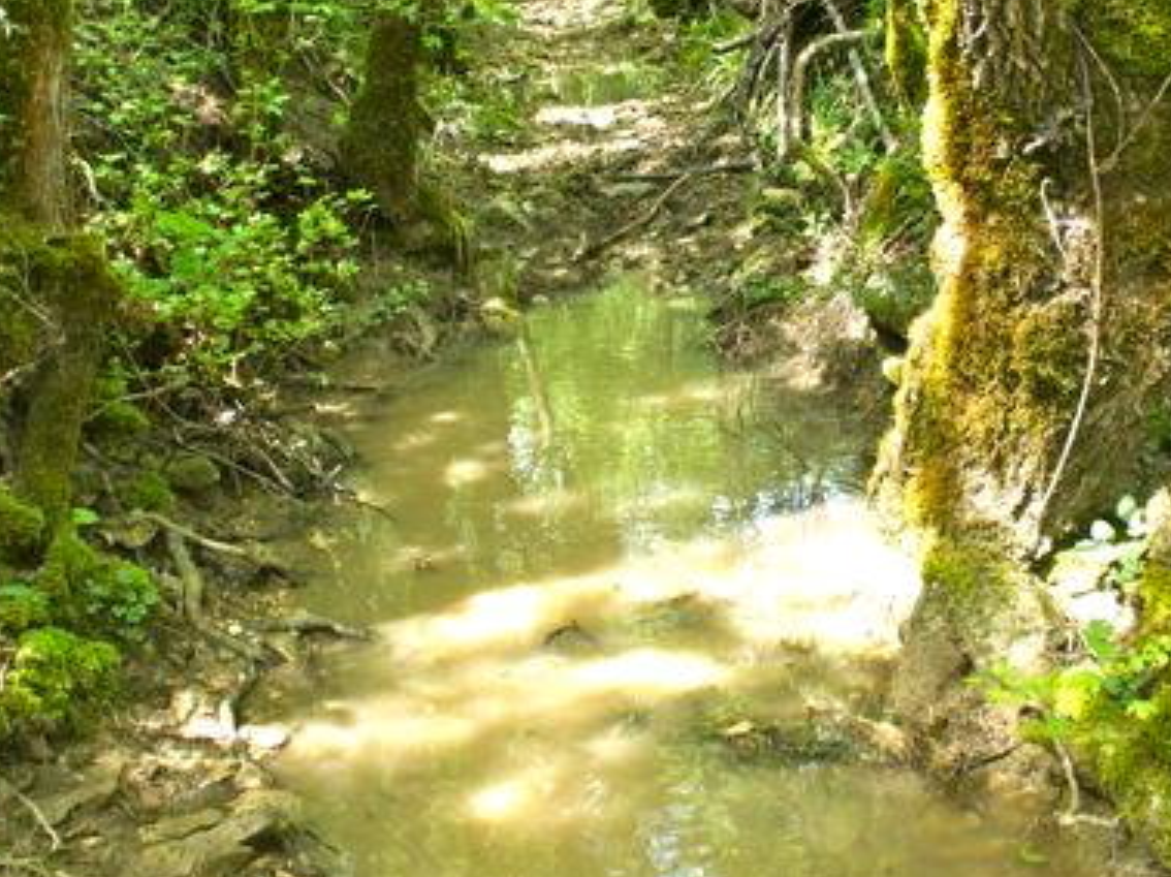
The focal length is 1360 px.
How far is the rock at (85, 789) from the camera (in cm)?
379.5
